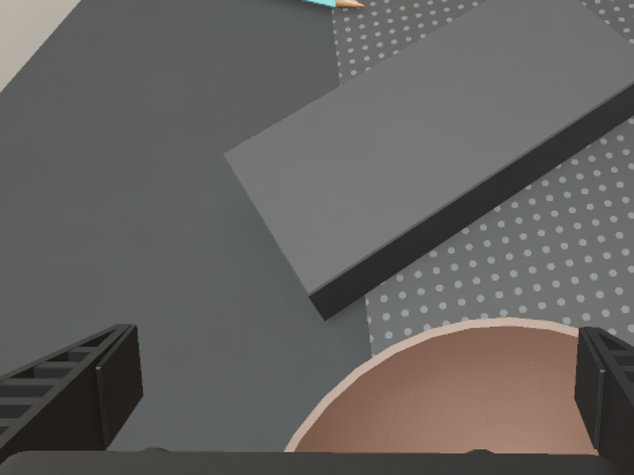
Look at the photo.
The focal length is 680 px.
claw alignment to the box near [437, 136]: Right by 2.0 cm and up by 0.3 cm.
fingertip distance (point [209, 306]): 20.3 cm.
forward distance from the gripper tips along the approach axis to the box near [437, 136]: 18.5 cm.
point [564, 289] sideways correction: Right by 7.3 cm.
